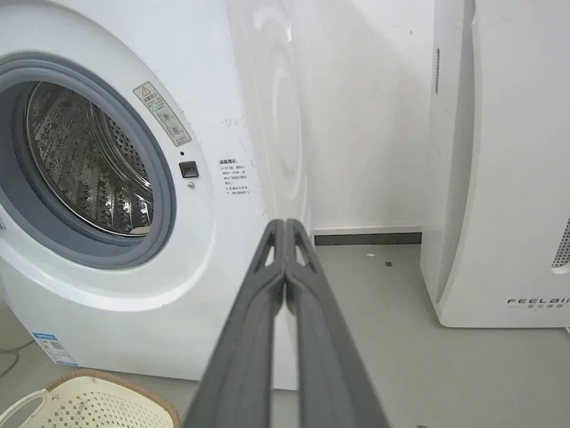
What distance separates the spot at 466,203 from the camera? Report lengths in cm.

49.9

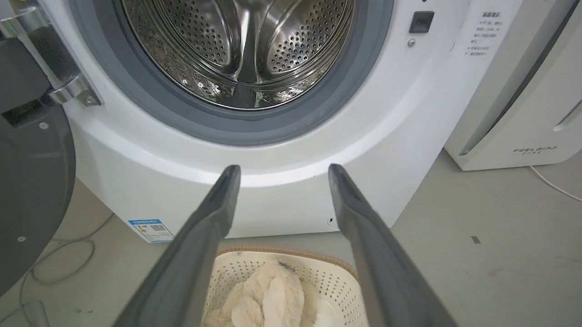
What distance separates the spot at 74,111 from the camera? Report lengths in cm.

28.1

